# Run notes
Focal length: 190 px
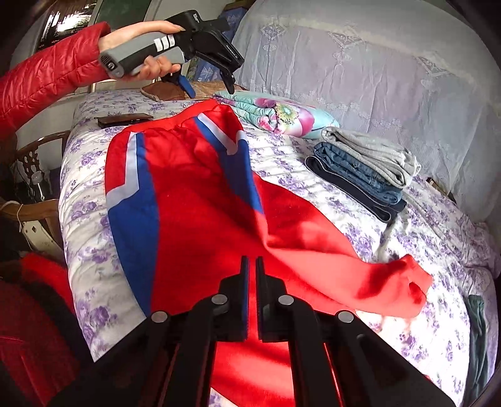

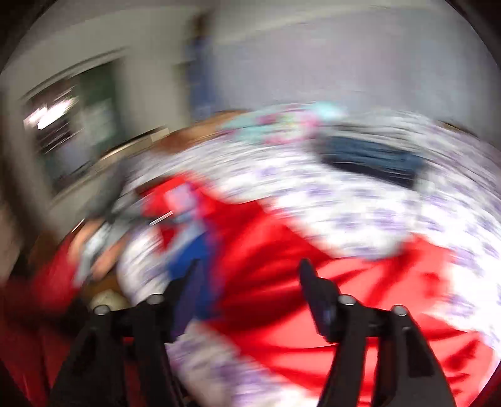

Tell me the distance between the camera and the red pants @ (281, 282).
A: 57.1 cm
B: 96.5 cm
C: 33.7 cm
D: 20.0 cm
D
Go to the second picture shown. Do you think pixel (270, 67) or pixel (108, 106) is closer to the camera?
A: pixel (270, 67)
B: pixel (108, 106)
A
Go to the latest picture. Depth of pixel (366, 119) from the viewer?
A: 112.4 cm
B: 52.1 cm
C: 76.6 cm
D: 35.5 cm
D
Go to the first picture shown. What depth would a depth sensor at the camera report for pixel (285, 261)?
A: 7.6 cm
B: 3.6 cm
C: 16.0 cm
C
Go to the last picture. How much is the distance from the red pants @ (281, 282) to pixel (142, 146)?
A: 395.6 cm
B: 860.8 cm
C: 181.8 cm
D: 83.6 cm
C
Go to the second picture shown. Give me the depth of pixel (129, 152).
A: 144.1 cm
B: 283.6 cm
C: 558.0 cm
A
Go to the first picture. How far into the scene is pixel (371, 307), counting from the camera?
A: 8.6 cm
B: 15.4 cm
B
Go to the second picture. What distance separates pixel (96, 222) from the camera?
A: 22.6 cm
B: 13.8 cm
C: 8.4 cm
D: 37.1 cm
A
